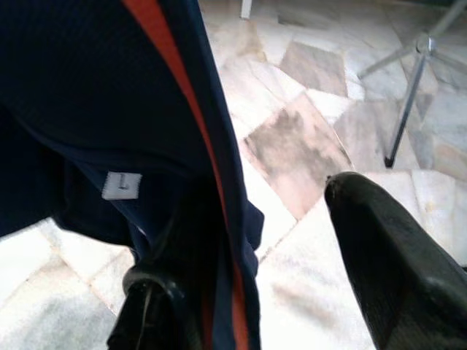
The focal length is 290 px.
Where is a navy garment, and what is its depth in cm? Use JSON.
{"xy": [111, 87], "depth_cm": 7.6}
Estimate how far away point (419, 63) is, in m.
0.853
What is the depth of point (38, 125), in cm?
9.1
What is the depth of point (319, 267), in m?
0.814
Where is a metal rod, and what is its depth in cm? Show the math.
Location: (417, 72)
Edge pixels: (387, 167), (423, 54)
Size in the image = √((423 − 387)² + (167 − 54)²) = 119 px
True size ≈ 35.9 cm
Depth = focal length × true size / size in the image = 290 × 35.9 / 119 = 87.5 cm
